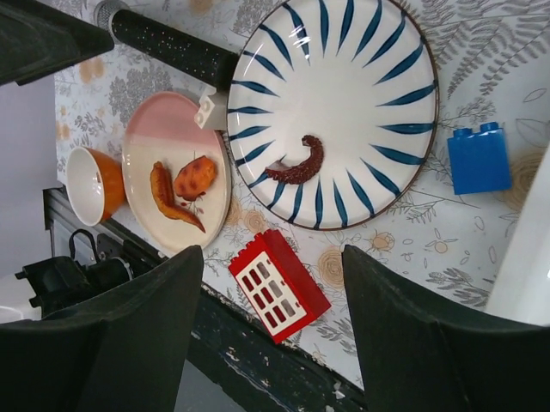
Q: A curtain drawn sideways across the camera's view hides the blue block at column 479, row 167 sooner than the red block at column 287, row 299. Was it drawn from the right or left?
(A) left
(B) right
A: B
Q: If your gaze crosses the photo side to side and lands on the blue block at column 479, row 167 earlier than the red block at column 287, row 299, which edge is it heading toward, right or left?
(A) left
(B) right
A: A
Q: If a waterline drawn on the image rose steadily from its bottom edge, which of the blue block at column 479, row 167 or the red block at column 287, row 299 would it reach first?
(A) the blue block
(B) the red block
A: B
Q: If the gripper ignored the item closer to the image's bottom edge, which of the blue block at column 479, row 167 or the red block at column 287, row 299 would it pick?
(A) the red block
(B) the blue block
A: B
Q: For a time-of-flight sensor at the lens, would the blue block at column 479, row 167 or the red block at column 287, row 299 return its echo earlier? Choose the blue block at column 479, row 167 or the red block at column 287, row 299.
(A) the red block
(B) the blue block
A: B
